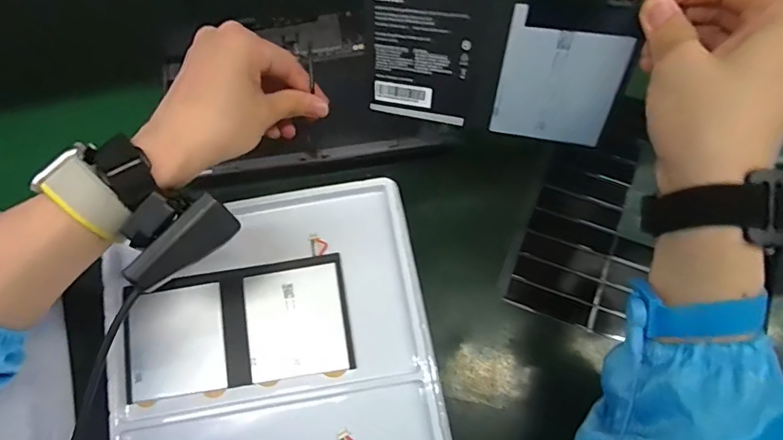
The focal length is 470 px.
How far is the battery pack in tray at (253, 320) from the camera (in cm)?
36.7
